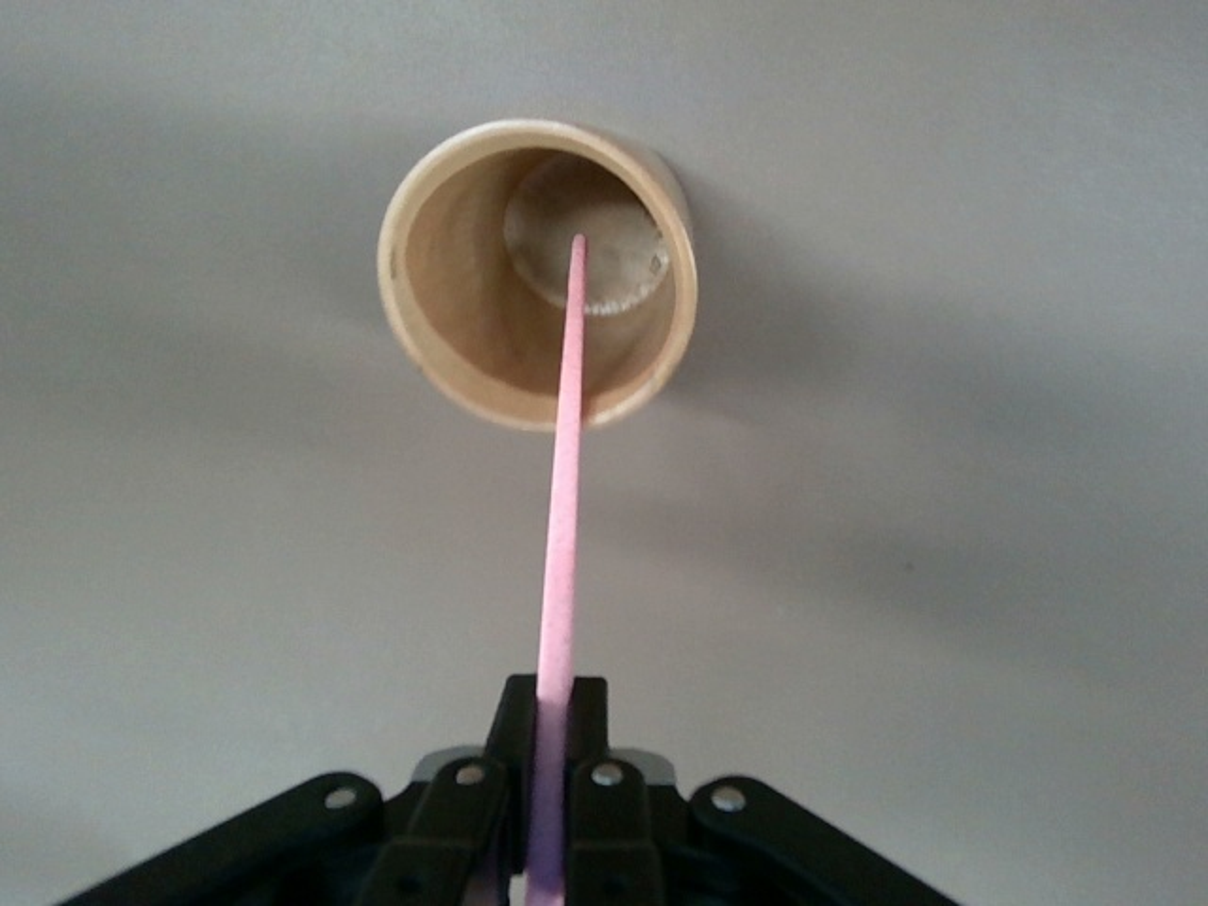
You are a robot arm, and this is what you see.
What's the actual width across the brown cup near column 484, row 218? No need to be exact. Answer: 8cm.
